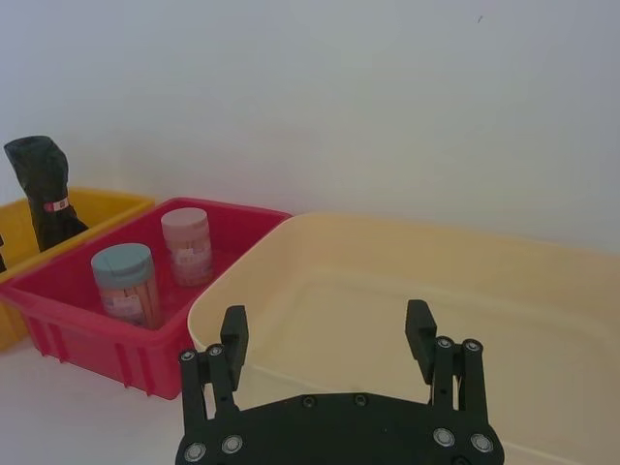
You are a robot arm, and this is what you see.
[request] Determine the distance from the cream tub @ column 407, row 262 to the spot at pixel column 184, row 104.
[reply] 32.6 centimeters
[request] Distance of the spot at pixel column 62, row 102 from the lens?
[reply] 51.2 centimeters
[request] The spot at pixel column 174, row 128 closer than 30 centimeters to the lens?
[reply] no
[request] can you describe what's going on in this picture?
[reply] a black two-fingered gripper is reaching in from the bottom, with its jaws open. in front of it are some plastic bins in different colours, a few of them holding things. behind them is a plain pale wall.
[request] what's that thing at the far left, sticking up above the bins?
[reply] it's something black and wrapped-looking, with a small reddish band around it.
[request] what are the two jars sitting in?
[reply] the red bin
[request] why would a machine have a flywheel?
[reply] it stores energy as it spins, which helps keep the machine's speed steady.
